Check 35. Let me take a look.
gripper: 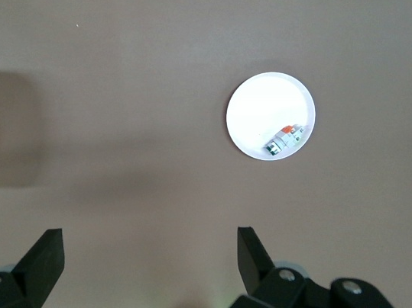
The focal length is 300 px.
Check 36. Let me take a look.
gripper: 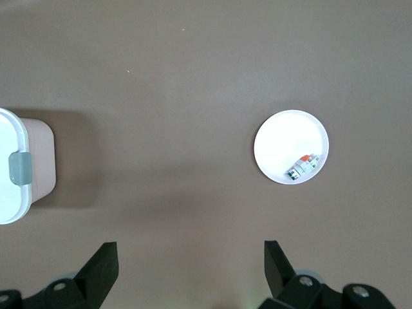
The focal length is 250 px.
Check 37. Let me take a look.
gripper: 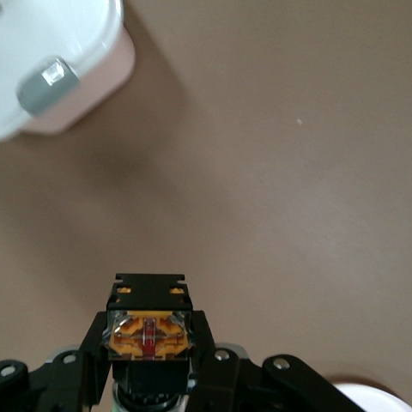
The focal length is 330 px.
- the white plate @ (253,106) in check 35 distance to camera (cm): 62.3
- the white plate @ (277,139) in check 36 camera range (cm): 62.4
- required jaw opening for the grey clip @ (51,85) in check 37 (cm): 3.7
